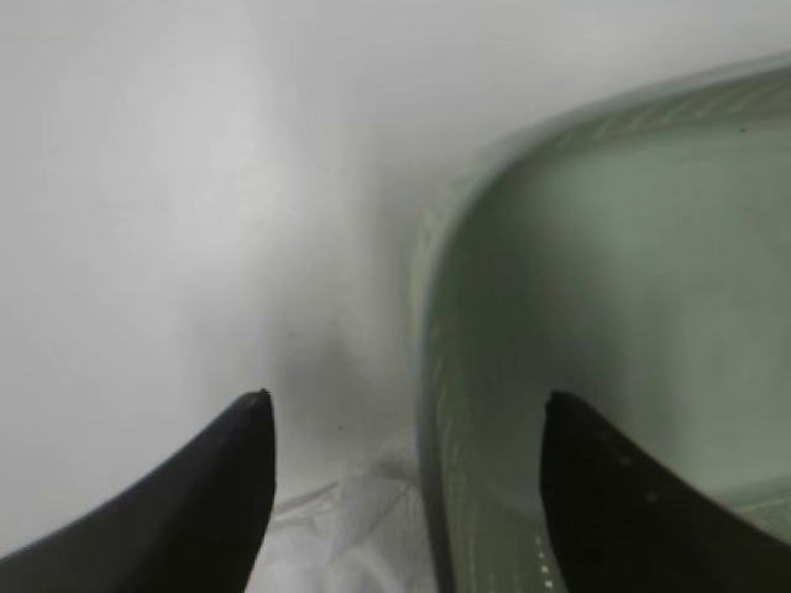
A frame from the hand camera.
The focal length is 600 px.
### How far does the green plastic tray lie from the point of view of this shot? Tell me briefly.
The green plastic tray has a depth from the camera of 188 millimeters.

